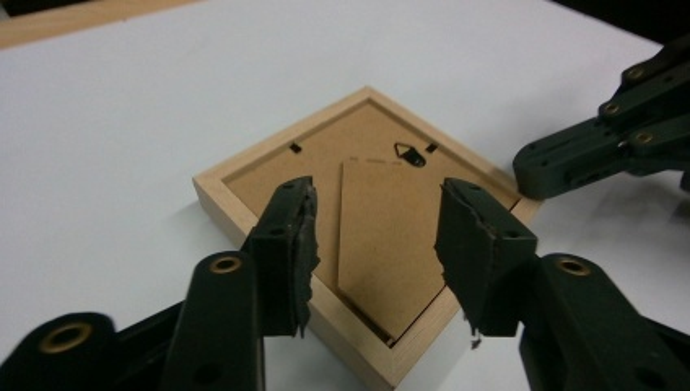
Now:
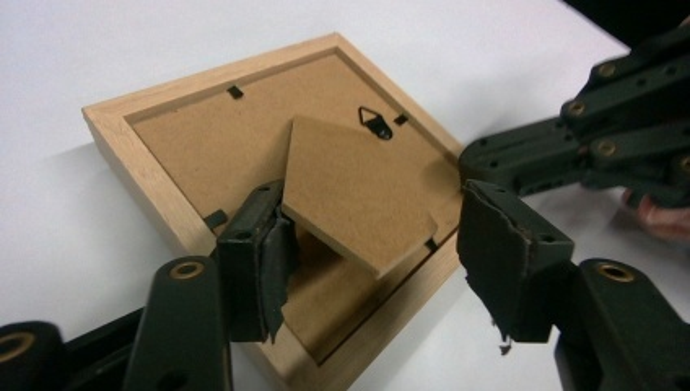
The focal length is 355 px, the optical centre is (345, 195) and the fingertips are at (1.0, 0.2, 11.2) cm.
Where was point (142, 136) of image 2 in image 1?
[235, 191]
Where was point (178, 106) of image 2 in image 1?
[256, 166]
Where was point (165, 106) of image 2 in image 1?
[247, 167]
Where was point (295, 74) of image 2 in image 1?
[339, 125]
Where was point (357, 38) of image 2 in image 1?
[390, 87]
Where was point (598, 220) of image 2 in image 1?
[657, 210]
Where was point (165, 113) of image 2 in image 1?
[248, 172]
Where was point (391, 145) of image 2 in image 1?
[425, 171]
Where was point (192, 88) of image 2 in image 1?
[265, 150]
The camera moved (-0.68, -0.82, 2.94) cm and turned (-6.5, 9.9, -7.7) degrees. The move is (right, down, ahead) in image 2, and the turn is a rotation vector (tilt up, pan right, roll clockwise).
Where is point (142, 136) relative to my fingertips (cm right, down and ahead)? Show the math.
Same point in image 1: (235, 191)
Lens distortion: small, but the shift is too small to rely on once the turn is undone
Depth ≈ 12.2 cm
Right of the camera = (x − centre x) × depth / focal length = (142 − 345) × 12.2 / 355 = -7.0 cm
Down from the camera = (y − centre y) × depth / focal length = (136 − 195) × 12.2 / 355 = -2.0 cm
Offset = (right, down, depth) − fingertips = (-7.0, -2.0, 12.2) − (1.0, 0.2, 11.2) = (-8.0, -2.2, 1.0) cm
Is that point where the fingertips would close? no
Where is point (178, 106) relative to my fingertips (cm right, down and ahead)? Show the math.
Same point in image 1: (256, 166)
Lens distortion: small, but the shift is too small to rely on once the turn is undone
Depth ≈ 13.2 cm
Right of the camera = (x − centre x) × depth / focal length = (178 − 345) × 13.2 / 355 = -6.2 cm
Down from the camera = (y − centre y) × depth / focal length = (106 − 195) × 13.2 / 355 = -3.3 cm
Offset = (right, down, depth) − fingertips = (-6.2, -3.3, 13.2) − (1.0, 0.2, 11.2) = (-7.2, -3.5, 2.0) cm
Is that point where the fingertips would close? no
